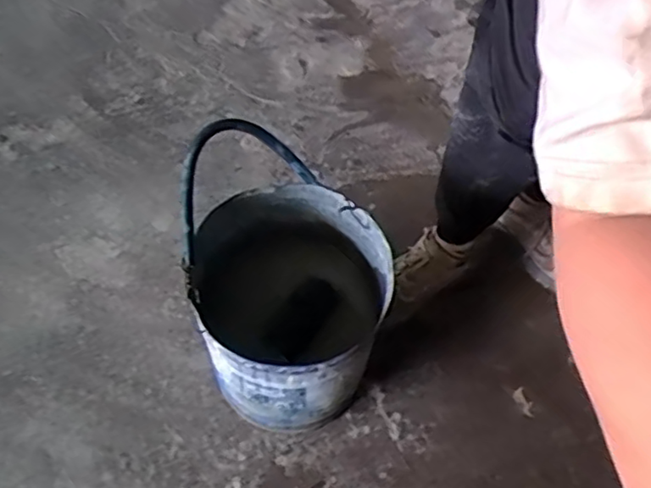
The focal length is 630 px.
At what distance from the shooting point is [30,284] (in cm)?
116.1

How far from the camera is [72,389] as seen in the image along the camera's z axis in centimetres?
106.7

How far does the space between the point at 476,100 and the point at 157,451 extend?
0.741m

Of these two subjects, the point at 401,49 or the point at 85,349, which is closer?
the point at 85,349

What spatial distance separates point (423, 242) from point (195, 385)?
1.567ft

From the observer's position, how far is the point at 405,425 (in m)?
1.079

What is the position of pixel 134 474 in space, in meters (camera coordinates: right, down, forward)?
(-0.307, 0.371, 1.009)

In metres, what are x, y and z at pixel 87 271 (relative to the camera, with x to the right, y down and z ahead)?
(-0.446, 0.052, 1.178)

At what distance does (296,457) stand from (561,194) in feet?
2.944

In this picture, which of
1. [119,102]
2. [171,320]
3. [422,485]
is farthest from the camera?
[119,102]

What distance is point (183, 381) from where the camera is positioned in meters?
1.093

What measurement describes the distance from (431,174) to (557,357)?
1.498 ft

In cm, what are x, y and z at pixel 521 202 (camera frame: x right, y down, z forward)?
(34.9, -7.3, 111.7)

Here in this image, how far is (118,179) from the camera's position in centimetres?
126.8

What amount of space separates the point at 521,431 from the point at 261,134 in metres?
0.695

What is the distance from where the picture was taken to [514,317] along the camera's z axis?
3.863 ft

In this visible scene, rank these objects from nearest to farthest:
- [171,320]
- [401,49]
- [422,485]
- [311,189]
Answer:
[311,189], [422,485], [171,320], [401,49]

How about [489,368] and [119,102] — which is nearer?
[489,368]

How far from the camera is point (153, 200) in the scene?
4.120 feet

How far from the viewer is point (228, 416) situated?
1.070 m

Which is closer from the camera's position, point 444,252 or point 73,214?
point 444,252

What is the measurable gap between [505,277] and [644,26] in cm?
106.9

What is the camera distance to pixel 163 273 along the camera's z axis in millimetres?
1187
